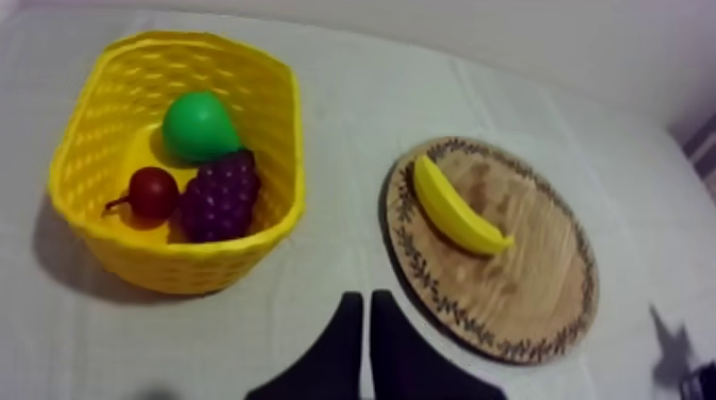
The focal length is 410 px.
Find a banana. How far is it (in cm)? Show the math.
Position in the image: (457, 210)
Opposite edges: (438, 229), (464, 201)
Span in the image = √((464 − 438)² + (229 − 201)²) = 38 px
Real span ≈ 4.1 cm
Depth = focal length × real span / span in the image = 410 × 4.1 / 38 = 44.2 cm
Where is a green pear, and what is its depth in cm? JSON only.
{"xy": [199, 126], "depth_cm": 36.2}
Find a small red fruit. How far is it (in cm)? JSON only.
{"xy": [152, 194], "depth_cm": 32.0}
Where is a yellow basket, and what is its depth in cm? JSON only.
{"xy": [95, 229], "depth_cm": 23.1}
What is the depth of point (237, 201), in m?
0.325
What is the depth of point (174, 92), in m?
0.381
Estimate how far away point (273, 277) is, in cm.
36.5
